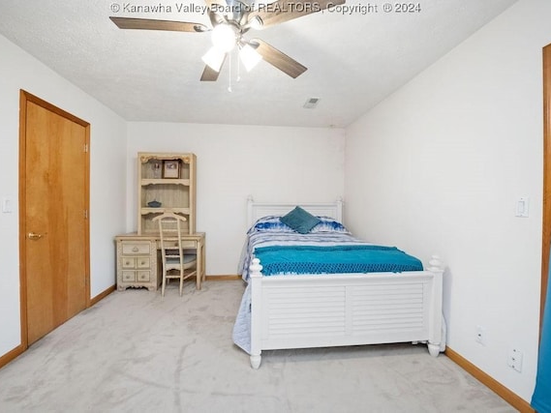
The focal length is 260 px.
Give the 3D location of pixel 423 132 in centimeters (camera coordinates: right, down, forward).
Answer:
(134, -68, 244)

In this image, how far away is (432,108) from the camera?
233 centimetres

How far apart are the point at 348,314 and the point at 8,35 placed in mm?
3233

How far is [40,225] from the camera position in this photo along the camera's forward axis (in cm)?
221

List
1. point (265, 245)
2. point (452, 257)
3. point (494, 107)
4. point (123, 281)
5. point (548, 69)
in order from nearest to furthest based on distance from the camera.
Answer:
1. point (548, 69)
2. point (494, 107)
3. point (452, 257)
4. point (265, 245)
5. point (123, 281)

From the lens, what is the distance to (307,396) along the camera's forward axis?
1.63 metres

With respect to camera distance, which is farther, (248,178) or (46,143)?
(248,178)

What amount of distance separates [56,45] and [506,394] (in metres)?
3.92

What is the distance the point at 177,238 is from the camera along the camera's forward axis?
334 centimetres

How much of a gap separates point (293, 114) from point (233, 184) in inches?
53.1

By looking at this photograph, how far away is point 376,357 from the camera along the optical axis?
2.05 meters

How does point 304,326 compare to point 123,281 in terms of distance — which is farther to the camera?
point 123,281

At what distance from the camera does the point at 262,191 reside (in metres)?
4.09

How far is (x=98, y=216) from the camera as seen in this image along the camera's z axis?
10.1 feet

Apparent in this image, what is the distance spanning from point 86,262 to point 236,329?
2.01 metres

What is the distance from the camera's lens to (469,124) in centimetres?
194

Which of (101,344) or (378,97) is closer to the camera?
(101,344)

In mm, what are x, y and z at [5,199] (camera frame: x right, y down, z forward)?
(-1994, -49, 1853)

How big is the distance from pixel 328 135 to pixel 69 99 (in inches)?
132

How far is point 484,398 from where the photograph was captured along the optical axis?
1.66m

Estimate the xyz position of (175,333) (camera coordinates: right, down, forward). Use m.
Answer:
(-0.91, 1.15, 2.35)

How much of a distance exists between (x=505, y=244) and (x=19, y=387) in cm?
320

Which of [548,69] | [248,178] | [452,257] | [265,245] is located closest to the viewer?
[548,69]
